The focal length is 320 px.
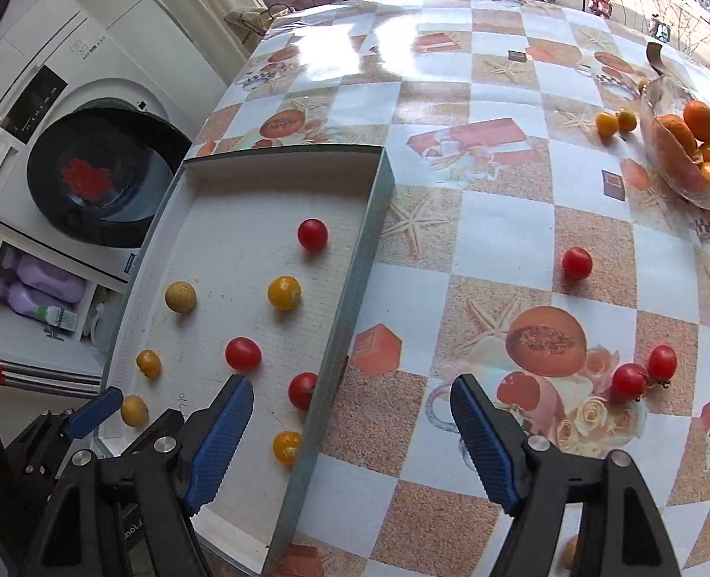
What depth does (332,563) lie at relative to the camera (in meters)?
0.149

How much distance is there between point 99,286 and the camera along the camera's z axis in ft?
2.548

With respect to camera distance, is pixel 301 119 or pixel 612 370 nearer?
pixel 612 370

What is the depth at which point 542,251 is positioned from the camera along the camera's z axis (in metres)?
0.175

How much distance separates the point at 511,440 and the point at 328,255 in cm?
17.0

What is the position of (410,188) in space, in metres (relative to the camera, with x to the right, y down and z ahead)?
(0.040, -0.072, 0.218)

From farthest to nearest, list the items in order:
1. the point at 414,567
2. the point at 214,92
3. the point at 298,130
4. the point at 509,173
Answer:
the point at 214,92
the point at 298,130
the point at 509,173
the point at 414,567

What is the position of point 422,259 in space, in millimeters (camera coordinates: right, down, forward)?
(43, -18, 198)

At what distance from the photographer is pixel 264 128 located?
0.966 feet

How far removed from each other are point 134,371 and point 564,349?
1.142 feet

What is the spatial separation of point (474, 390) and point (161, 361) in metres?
0.252

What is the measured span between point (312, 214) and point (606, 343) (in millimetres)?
221

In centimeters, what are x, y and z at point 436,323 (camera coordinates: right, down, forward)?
(4.9, 2.1, 18.3)

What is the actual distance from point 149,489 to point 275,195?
235mm

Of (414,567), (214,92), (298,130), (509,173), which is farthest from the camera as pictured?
(214,92)

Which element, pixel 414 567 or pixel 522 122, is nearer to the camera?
pixel 414 567

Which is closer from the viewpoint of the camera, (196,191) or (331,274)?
(331,274)

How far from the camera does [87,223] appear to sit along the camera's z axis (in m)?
0.636

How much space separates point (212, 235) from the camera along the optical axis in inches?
10.25

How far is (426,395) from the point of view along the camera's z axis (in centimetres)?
17.2

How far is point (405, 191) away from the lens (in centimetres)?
21.9

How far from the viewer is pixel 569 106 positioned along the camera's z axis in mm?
199

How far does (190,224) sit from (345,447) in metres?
0.244
